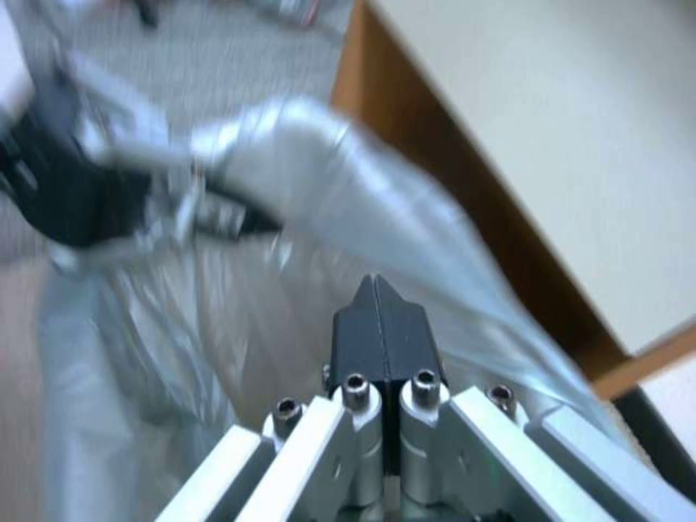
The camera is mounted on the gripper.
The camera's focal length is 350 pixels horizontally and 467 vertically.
Relative to the camera, the spot at pixel [183, 93] sits at a depth of 0.61m.
The z-distance from the camera to the spot at pixel [165, 83] is 0.60m.
Looking through the camera, the spot at pixel [14, 404] is about 0.37m away.
The depth at the spot at pixel [532, 179] is 0.30m.
